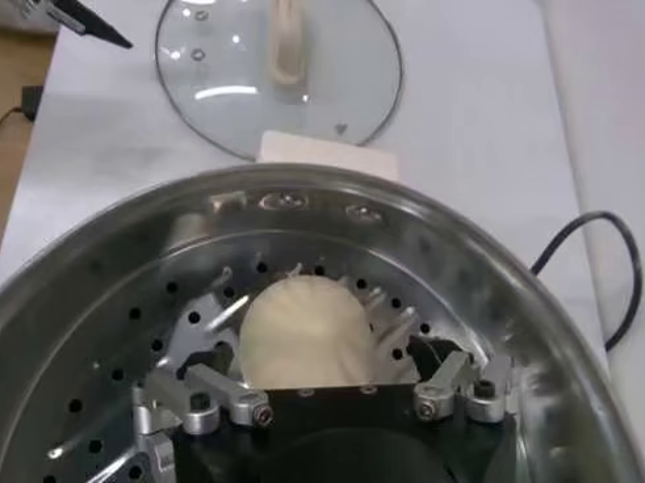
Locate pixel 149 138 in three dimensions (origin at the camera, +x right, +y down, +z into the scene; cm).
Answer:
(-17.8, -10.5, 43.5)

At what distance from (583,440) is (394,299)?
0.115 metres

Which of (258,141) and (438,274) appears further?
(258,141)

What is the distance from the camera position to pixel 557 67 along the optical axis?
56.5 cm

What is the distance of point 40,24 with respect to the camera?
4.207ft

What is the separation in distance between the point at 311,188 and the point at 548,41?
52.3 cm

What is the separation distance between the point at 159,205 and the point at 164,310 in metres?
0.074

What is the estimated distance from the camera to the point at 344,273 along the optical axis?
261mm

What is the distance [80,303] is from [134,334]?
37 mm

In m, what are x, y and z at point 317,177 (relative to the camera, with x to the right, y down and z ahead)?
(-0.003, -0.032, 0.218)

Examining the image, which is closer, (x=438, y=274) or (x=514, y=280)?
(x=514, y=280)

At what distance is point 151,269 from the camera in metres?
0.234

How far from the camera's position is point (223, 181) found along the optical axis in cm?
20.6

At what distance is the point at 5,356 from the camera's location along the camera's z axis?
0.175m

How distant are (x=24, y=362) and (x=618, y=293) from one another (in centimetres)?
51.6

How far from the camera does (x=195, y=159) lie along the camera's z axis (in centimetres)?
43.2

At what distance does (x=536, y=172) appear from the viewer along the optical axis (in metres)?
0.512

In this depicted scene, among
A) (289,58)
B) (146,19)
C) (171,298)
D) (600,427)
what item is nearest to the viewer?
(600,427)

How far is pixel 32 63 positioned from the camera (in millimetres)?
1275

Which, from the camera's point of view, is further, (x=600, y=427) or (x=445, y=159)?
(x=445, y=159)

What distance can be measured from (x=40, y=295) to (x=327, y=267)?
0.489ft

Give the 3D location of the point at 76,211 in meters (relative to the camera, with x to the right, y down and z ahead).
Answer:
(-0.232, -0.028, 0.395)

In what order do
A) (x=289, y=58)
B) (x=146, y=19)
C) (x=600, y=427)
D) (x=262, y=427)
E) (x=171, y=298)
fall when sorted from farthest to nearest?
(x=146, y=19) → (x=289, y=58) → (x=171, y=298) → (x=600, y=427) → (x=262, y=427)
